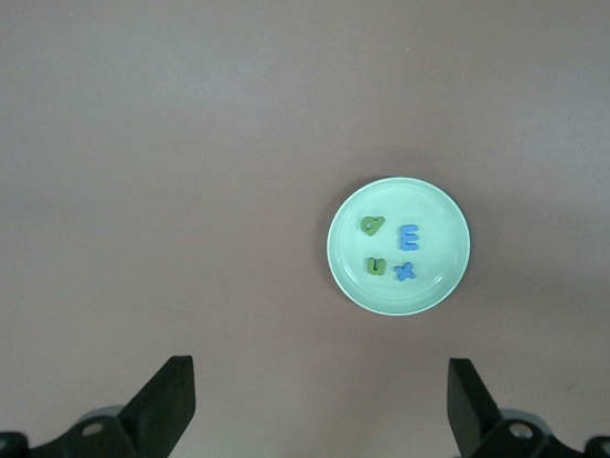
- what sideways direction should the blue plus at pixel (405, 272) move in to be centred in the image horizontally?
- Left
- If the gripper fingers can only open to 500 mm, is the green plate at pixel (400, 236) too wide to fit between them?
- No
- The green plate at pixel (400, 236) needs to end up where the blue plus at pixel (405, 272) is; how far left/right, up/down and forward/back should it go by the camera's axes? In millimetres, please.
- Right by 7 mm, down by 54 mm, forward by 3 mm
